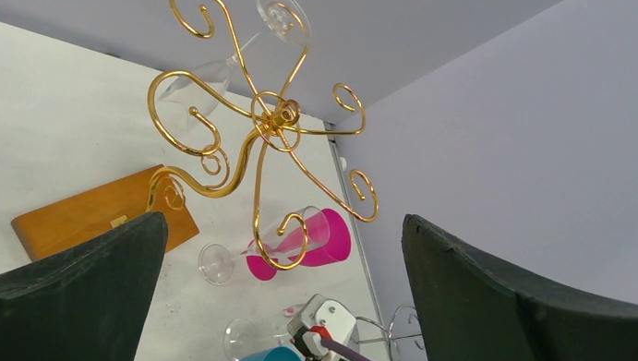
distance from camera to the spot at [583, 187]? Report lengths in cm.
It's roughly 77.5 cm from the lens.
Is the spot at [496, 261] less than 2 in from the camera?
no
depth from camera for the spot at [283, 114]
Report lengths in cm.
I'd say 33.9 cm.
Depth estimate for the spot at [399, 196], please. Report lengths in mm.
It's about 992 mm away.
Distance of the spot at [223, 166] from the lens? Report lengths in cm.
The spot at [223, 166] sits about 71.7 cm away.
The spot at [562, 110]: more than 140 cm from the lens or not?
no
